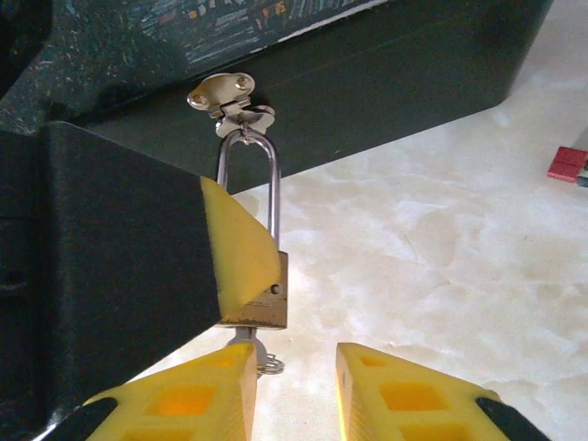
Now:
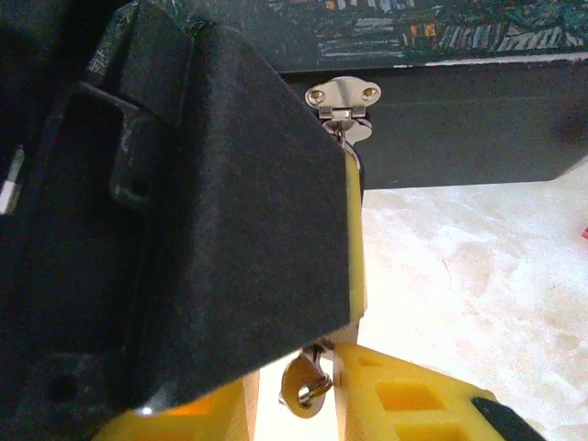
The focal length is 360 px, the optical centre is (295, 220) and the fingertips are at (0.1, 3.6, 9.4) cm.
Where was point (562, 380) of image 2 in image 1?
[550, 334]
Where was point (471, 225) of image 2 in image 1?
[429, 195]
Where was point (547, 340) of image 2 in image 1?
[527, 295]
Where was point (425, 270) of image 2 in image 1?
[389, 251]
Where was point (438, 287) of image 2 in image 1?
[404, 265]
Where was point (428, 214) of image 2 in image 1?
[383, 194]
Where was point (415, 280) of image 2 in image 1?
[380, 264]
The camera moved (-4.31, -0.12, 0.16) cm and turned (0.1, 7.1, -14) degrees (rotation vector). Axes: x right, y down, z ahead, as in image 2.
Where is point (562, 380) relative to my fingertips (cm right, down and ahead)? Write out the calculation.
In image 1: (550, 334)
Lens distortion: small
Without the rotation = (550, 334) rotated by (-0.1, -7.1, 14) degrees = (457, 376)
Disparity in x = 457 − 562 = -105 px
Pixels from centre = 457 − 295 = 162 px
Depth = (focal length × move right − pixels from centre × move ahead) ÷ disparity = (360 × (-4.31) − 162 × 0.16) ÷ (-105) = (-1551.6 − 25.92) ÷ (-105) = -1577.52 ÷ (-105) = 15.0 cm
Right of the camera ≈ 11.3 cm
Down from the camera ≈ 6.8 cm
From the fingertips = (right, down, depth) − fingertips = (11.3, 6.8, 15.0) − (0.1, 3.6, 9.4) = (11.2, 3.2, 5.6) cm
Between the fingers? no
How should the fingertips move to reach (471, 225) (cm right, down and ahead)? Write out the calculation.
In image 1: (429, 195)
Lens distortion: small
Without the rotation = (429, 195) rotated by (-0.1, -7.1, 14) degrees = (382, 223)
Disparity in x = 382 − 471 = -89 px
Pixels from centre = 382 − 295 = 87 px
Depth = (focal length × move right − pixels from centre × move ahead) ÷ disparity = (360 × (-4.31) − 87 × 0.16) ÷ (-89) = (-1551.6 − 13.92) ÷ (-89) = -1565.52 ÷ (-89) = 17.6 cm
Right of the camera = (x − centre x) × depth ÷ focal length = (471 − 295) × 17.6 ÷ 360 = 8.6 cm
Down from the camera = (y − centre y) × depth ÷ focal length = (225 − 220) × 17.6 ÷ 360 = 0.2 cm
From the fingertips = (right, down, depth) − fingertips = (8.6, 0.2, 17.6) − (0.1, 3.6, 9.4) = (8.5, -3.4, 8.2) cm
Between the fingers? no
